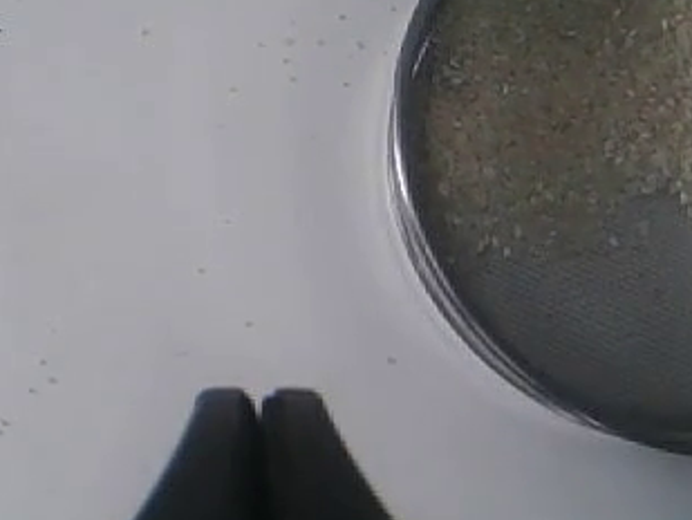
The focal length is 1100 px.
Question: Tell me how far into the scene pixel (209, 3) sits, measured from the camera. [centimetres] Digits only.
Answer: 41.0

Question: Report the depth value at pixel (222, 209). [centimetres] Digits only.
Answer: 39.6

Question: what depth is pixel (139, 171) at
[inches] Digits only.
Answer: 15.5

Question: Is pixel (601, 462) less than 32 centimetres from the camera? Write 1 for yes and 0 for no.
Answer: 0

